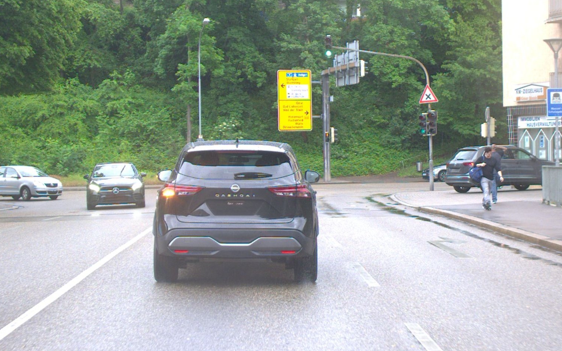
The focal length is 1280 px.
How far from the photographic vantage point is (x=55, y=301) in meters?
12.4

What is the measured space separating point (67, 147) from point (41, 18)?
35669 mm

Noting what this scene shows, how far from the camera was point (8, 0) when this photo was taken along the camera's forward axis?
40814 mm

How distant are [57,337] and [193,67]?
220ft

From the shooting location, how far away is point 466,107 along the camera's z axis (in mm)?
79398

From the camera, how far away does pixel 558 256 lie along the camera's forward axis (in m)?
18.4

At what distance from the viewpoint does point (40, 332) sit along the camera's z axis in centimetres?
1036

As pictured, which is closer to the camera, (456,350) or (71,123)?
(456,350)

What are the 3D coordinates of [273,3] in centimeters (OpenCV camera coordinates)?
(-46, -1047, 7814)

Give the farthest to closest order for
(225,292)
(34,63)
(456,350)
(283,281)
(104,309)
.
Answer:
1. (34,63)
2. (283,281)
3. (225,292)
4. (104,309)
5. (456,350)

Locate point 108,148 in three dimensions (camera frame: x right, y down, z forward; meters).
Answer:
(-10.48, -1.63, 77.58)

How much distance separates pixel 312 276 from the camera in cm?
1337

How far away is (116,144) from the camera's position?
77618mm

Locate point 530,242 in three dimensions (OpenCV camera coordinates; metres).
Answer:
(4.09, 1.10, 20.99)

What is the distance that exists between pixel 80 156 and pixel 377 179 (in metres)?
17.6

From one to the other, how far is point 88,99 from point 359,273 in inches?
2572

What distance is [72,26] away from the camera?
4202 centimetres

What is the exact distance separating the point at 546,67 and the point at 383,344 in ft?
132

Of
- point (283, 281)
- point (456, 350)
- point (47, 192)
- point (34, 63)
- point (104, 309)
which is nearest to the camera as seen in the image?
point (456, 350)

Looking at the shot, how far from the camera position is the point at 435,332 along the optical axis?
10422 millimetres

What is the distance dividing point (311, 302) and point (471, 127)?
218ft

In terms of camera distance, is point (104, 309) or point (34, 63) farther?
point (34, 63)

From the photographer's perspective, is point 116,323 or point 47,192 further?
point 47,192
